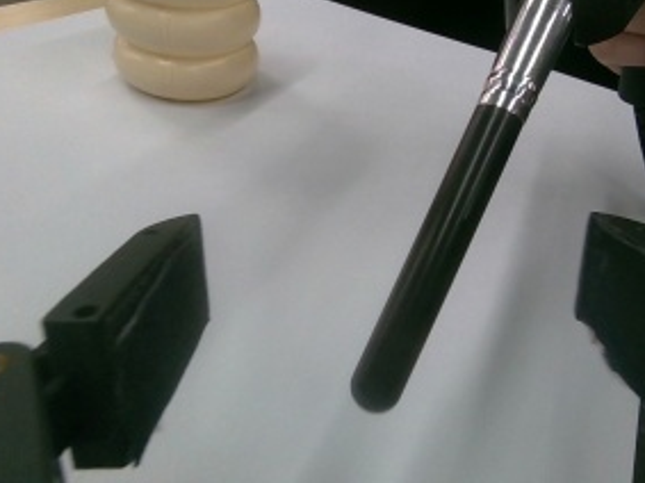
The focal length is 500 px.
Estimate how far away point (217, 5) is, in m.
0.31
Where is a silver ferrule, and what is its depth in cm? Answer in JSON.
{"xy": [536, 35], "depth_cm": 11.8}
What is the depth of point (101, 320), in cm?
6.5
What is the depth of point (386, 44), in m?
0.49
